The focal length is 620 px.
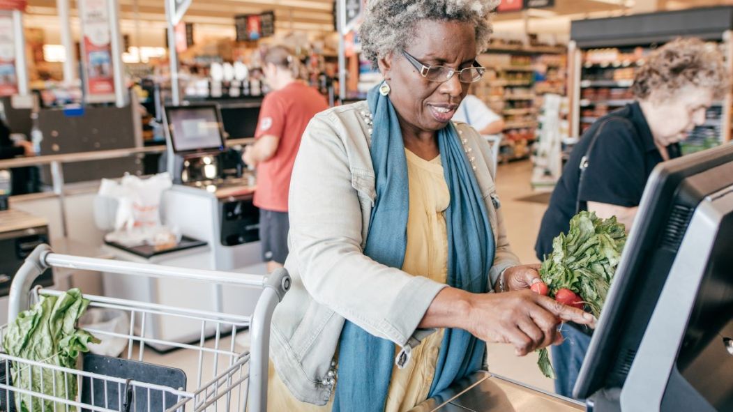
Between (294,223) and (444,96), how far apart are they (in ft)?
1.27

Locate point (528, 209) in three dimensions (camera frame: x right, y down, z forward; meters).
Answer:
(2.12, 0.05, 8.16)

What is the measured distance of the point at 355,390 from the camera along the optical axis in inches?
49.3

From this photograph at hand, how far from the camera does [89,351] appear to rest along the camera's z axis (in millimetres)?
1258

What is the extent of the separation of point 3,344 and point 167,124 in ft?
9.51

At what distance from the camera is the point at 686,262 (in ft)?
2.29

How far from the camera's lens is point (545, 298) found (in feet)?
3.13

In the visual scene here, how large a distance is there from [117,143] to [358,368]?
3.80 metres

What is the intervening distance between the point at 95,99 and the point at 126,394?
572 cm

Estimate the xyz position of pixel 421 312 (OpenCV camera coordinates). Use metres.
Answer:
(0.09, 0.17, 1.00)

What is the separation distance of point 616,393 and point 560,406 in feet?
1.40

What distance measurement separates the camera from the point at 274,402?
4.59 feet

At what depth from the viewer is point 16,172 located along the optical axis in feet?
13.9

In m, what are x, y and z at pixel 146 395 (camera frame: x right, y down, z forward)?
(-0.41, 0.35, 1.17)

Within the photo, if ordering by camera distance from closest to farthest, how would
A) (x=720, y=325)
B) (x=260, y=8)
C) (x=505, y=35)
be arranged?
(x=720, y=325)
(x=505, y=35)
(x=260, y=8)

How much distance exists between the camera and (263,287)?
3.88ft

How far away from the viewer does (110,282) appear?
3.85 meters

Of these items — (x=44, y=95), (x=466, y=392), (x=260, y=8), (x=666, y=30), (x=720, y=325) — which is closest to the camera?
(x=720, y=325)

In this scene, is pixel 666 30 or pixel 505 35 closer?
pixel 666 30

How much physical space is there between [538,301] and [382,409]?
482 mm

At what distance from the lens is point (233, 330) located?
1.22 metres

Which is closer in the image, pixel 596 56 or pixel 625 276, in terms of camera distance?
pixel 625 276

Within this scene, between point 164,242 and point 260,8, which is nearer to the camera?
point 164,242
